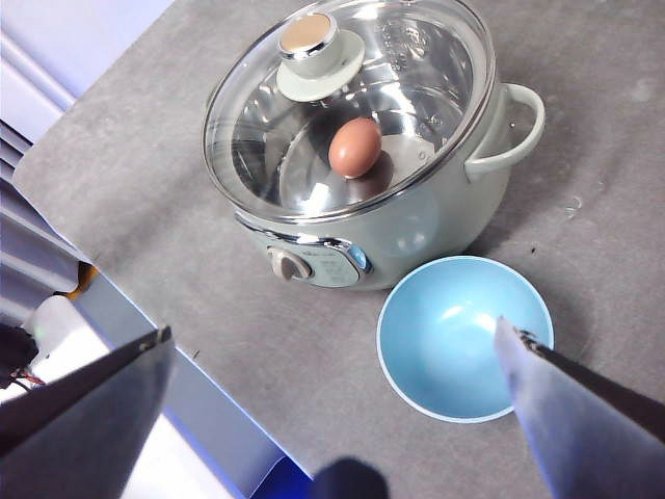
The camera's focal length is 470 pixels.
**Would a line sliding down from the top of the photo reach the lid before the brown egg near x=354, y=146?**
Yes.

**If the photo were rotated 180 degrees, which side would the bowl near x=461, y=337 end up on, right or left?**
Left.

